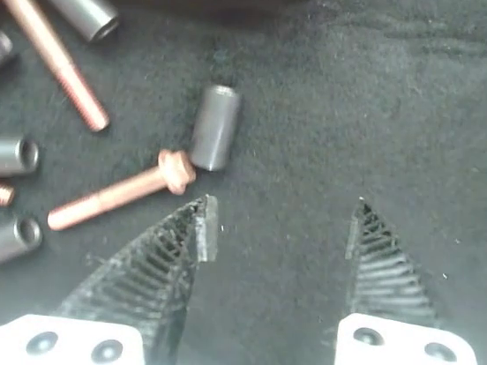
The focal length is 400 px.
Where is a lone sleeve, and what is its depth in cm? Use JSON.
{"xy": [214, 127], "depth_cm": 17.6}
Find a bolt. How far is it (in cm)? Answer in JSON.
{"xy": [117, 193], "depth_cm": 18.5}
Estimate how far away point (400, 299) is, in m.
0.09
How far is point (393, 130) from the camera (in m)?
0.18
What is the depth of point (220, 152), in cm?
17.9
